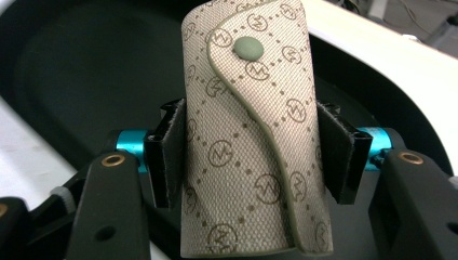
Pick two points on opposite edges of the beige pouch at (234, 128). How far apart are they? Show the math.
Physical size: about 4.9 cm
Endpoints: (187, 128), (317, 128)
Apparent size = 317 - 187 = 130 px
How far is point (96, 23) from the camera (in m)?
0.187
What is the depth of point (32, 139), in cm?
14.1
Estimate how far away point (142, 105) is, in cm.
15.5
